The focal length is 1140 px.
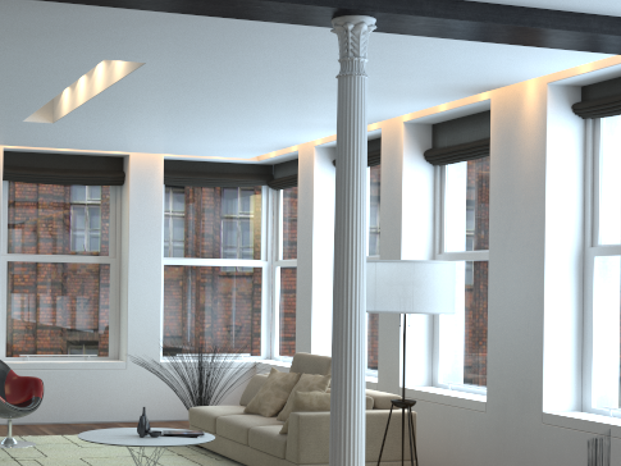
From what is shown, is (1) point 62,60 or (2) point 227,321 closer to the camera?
(1) point 62,60

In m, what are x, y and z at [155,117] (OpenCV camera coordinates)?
(-1.35, -1.01, 9.85)

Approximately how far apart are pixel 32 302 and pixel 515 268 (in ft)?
19.7

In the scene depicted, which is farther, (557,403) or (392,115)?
(392,115)

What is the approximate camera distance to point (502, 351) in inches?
342

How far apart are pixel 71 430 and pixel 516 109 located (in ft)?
18.9

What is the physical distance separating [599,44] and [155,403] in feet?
24.7

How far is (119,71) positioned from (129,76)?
19 cm

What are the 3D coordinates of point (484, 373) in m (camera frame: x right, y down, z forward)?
(1.41, 1.15, 9.50)

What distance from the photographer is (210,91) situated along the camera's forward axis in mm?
8589

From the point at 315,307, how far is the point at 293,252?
1491mm

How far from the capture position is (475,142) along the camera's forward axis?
9.54 meters

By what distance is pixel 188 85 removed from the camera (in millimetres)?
8313

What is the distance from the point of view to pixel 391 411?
819 cm

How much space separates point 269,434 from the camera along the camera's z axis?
8.94 metres

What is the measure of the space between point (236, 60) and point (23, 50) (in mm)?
1372

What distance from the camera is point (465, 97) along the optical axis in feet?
30.5

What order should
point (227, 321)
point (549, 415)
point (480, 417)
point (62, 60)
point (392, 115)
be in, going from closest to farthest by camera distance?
point (62, 60) → point (549, 415) → point (480, 417) → point (392, 115) → point (227, 321)

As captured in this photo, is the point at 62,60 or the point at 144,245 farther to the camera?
the point at 144,245

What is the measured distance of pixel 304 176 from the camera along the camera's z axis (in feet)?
39.6

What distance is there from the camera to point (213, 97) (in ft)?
29.1

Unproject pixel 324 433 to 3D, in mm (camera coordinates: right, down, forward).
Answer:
(104, 1499, 8509)

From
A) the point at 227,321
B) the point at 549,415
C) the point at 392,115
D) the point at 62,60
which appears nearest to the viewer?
the point at 62,60
